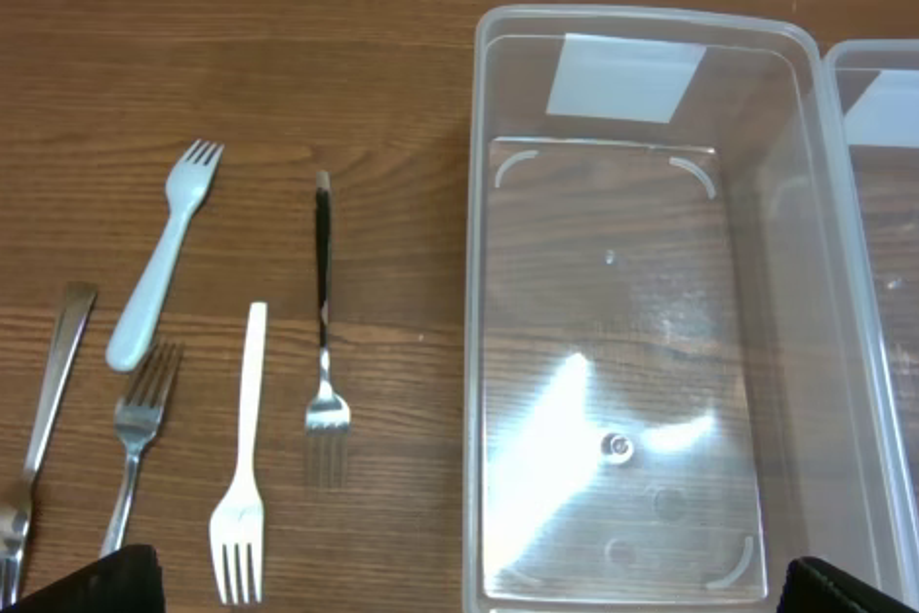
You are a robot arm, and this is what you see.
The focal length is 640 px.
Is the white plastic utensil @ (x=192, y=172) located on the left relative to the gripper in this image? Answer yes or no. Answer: yes
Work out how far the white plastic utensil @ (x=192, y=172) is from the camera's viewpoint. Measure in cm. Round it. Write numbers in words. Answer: thirty-nine centimetres
